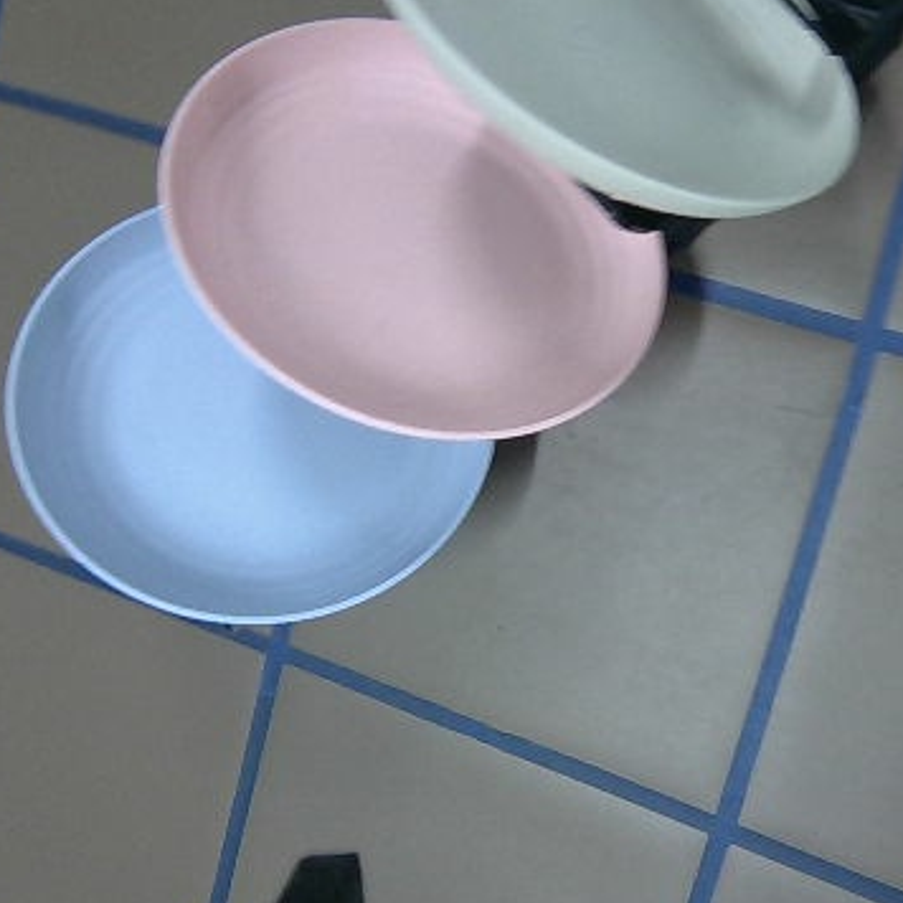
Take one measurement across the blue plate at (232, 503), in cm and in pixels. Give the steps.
Actual size ≈ 19.3 cm
Opposite edges: (27, 322), (397, 581)
Size in pixels = √((397 - 27)² + (581 - 322)²) = 452 px
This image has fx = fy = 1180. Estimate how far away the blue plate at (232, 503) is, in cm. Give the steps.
Distance = focal length · actual size / size in pixels = 1180 · 19.3 / 452 = 50.4 cm
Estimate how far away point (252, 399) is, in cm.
55.2
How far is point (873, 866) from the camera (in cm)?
53.3
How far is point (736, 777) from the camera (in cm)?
54.6
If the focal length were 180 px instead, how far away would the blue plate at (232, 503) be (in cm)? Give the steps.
Distance = focal length · actual size / size in pixels = 180 · 19.3 / 452 = 7.7 cm
